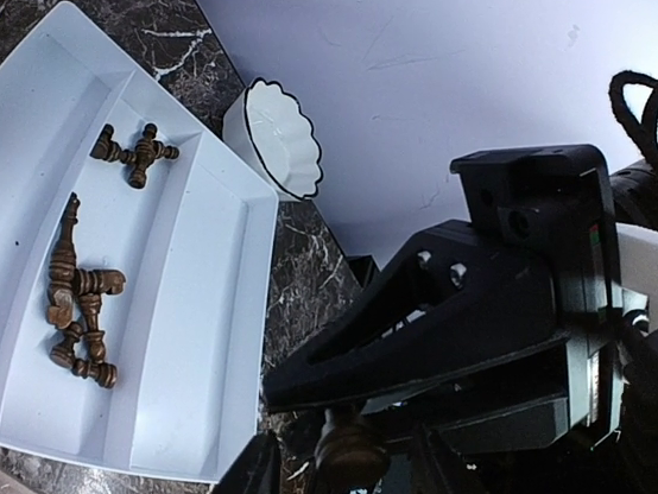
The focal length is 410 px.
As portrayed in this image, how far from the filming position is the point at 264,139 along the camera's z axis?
44.5 cm

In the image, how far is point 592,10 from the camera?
36.3 cm

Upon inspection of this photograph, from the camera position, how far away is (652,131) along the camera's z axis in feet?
0.357

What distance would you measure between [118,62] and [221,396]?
0.891ft

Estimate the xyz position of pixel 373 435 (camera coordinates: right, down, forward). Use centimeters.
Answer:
(1.1, 4.6, 9.2)

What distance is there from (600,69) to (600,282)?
47.5 centimetres

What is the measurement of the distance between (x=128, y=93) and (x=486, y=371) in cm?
30.8

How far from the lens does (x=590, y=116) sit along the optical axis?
0.446m

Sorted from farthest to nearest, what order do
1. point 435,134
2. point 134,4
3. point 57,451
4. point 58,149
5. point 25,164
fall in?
point 435,134 → point 134,4 → point 58,149 → point 25,164 → point 57,451

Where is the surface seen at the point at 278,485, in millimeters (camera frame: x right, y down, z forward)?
(-10, 46, 69)

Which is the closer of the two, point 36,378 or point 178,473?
point 36,378

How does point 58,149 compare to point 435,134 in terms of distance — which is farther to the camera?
point 435,134

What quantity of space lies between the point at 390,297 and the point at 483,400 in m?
0.046

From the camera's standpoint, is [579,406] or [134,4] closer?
[579,406]

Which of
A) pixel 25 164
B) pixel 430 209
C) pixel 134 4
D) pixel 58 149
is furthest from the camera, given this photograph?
pixel 430 209

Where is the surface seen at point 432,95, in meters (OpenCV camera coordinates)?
(0.133, -0.194, 0.488)

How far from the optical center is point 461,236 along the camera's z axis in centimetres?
12.4

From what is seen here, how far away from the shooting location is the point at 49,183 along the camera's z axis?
0.218 metres

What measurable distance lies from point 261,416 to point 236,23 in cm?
47.1

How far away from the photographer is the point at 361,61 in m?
0.480

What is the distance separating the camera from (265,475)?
7.2 centimetres

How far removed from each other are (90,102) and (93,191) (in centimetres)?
7.1

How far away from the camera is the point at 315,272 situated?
493mm
